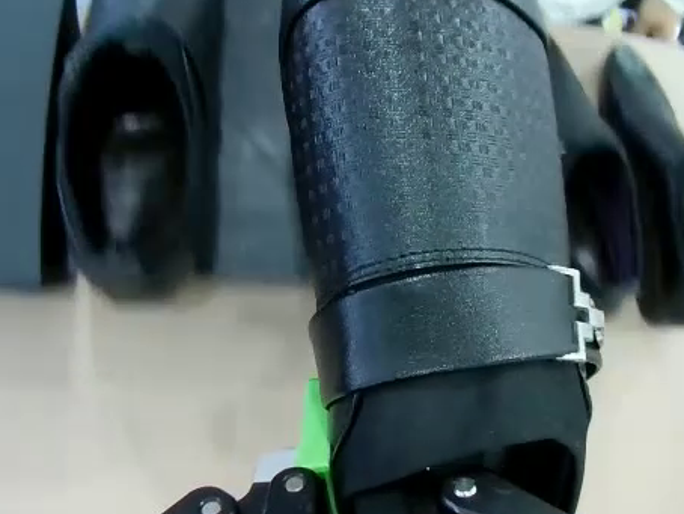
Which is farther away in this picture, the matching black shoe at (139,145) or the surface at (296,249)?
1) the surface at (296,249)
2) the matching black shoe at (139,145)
1)
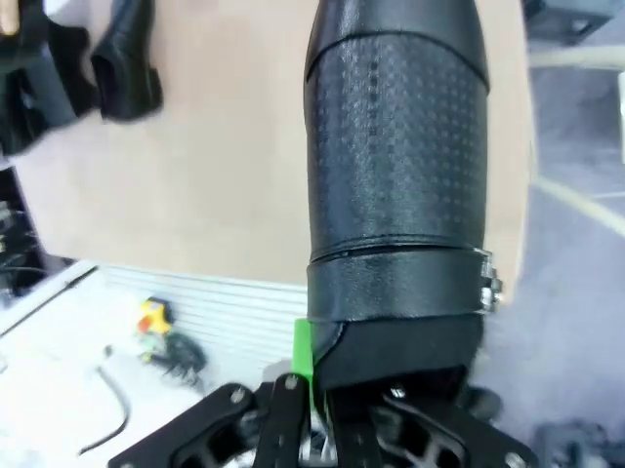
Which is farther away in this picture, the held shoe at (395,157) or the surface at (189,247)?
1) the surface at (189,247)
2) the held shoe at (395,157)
1)
